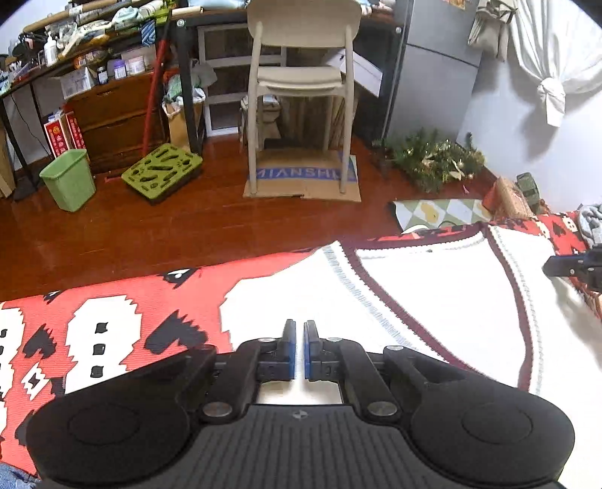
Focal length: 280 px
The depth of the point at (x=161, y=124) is 110.5cm.
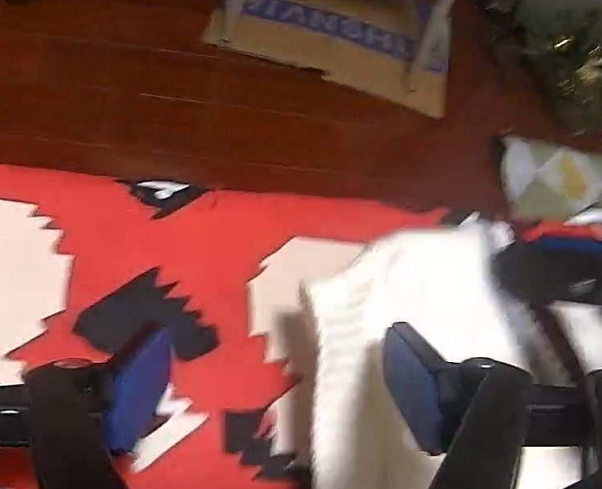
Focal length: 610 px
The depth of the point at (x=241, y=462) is 16.7cm.
